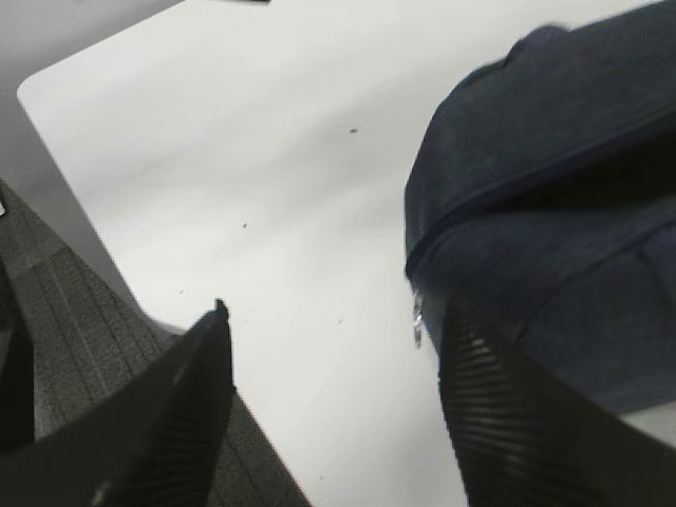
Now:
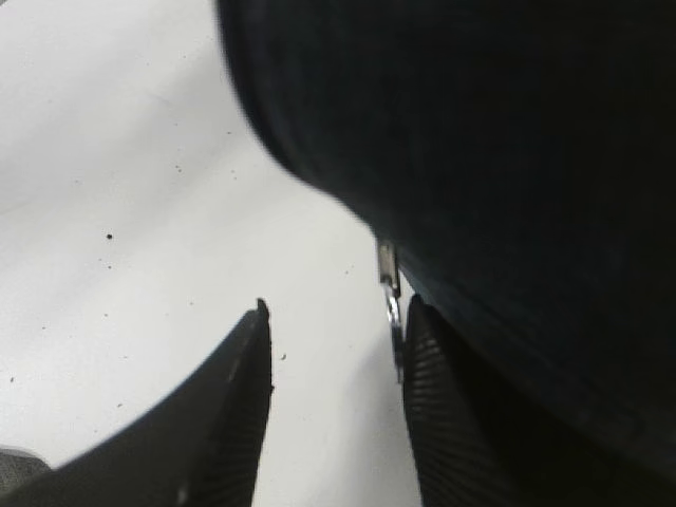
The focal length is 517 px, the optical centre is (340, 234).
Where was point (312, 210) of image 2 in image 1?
[368, 254]
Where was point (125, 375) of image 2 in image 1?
[248, 315]
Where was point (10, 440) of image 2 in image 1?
[177, 332]
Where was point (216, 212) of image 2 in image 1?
[311, 237]
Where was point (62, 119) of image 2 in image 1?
[214, 134]
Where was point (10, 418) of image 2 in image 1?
[177, 320]
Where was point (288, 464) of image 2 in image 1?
[331, 380]
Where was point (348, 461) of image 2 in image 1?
[360, 386]
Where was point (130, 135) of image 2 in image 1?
[262, 165]
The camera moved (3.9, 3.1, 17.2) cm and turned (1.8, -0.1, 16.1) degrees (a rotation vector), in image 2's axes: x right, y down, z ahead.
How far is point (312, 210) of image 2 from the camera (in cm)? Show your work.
Same point in image 1: (368, 254)
Lens distortion: small
Corrected for the turn = (368, 254) rotated by (-1.8, 0.1, -16.1) degrees = (376, 261)
Shift in x = 376 − 312 = 64 px
Pixels from centre = 376 − 340 = 36 px
Depth = (focal length × move right − pixels from centre × move ahead) / shift = (517 × 3.9 − 36 × 17.2) / 64 = (2016.3 − 619.2) / 64 = 1397.1 / 64 = 21.8 cm
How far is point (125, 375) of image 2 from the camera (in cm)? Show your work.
Same point in image 1: (248, 315)
Lens distortion: small
Corrected for the turn = (248, 315) rotated by (-1.8, 0.1, -16.1) degrees = (277, 354)
Shift in x = 277 − 125 = 152 px
Pixels from centre = 277 − 340 = -63 px
Depth = (focal length × move right − pixels from centre × move ahead) / shift = (517 × 3.9 − (-63) × 17.2) / 152 = (2016.3 − (-1083.6)) / 152 = 3099.9 / 152 = 20.4 cm
